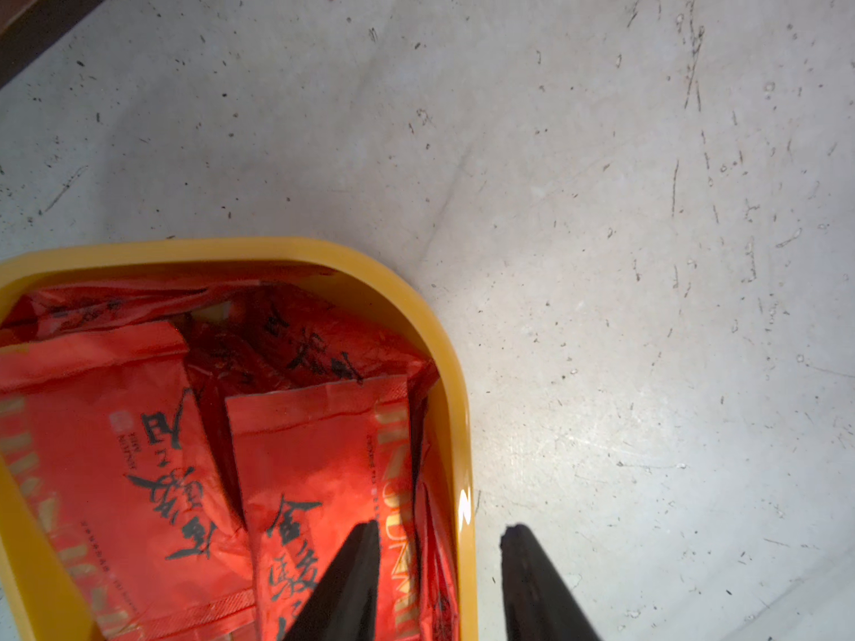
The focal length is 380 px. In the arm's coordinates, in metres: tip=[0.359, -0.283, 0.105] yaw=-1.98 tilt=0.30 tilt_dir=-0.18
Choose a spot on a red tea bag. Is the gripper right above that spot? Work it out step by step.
Red tea bag: at (320, 343)
Going straight down, the gripper lands at: (449, 501)
Error right in the picture ≈ -0.050 m
Error up in the picture ≈ 0.037 m
Picture right, in the arm's axes = (cos(yaw), sin(yaw)) = (cos(-1.98), sin(-1.98)) = (-0.398, -0.917)
Picture up, in the arm's axes = (-sin(yaw), cos(yaw)) = (0.917, -0.398)
Move = error right * picture right + error up * picture up = -0.050 * (-0.398, -0.917) + 0.037 * (0.917, -0.398) = (0.054, 0.031) m
Target = tip + move = (0.359, -0.283) + (0.054, 0.031) = (0.413, -0.252) m
Length of the move = sqrt(0.054^2 + 0.031^2) = 0.062 m
Lined up (within 0.02 m)? 0.062 >= 0.02, so no
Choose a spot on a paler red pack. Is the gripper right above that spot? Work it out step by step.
Paler red pack: at (94, 423)
Going straight down, the gripper lands at: (449, 501)
Error right in the picture ≈ -0.100 m
Error up in the picture ≈ 0.024 m
Picture right, in the arm's axes = (cos(yaw), sin(yaw)) = (cos(-1.98), sin(-1.98)) = (-0.398, -0.917)
Picture up, in the arm's axes = (-sin(yaw), cos(yaw)) = (0.917, -0.398)
Move = error right * picture right + error up * picture up = -0.100 * (-0.398, -0.917) + 0.024 * (0.917, -0.398) = (0.062, 0.082) m
Target = tip + move = (0.359, -0.283) + (0.062, 0.082) = (0.421, -0.201) m
Length of the move = sqrt(0.062^2 + 0.082^2) = 0.103 m
Lined up (within 0.02 m)? 0.103 >= 0.02, so no
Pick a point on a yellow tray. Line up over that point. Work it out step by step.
Yellow tray: at (56, 627)
Going straight down, the gripper lands at: (449, 501)
Error right in the picture ≈ -0.147 m
Error up in the picture ≈ -0.060 m
Picture right, in the arm's axes = (cos(yaw), sin(yaw)) = (cos(-1.98), sin(-1.98)) = (-0.398, -0.917)
Picture up, in the arm's axes = (-sin(yaw), cos(yaw)) = (0.917, -0.398)
Move = error right * picture right + error up * picture up = -0.147 * (-0.398, -0.917) + (-0.060) * (0.917, -0.398) = (0.003, 0.159) m
Target = tip + move = (0.359, -0.283) + (0.003, 0.159) = (0.362, -0.124) m
Length of the move = sqrt(0.003^2 + 0.159^2) = 0.159 m
Lined up before the move (within 0.02 m)? 0.159 >= 0.02, so no
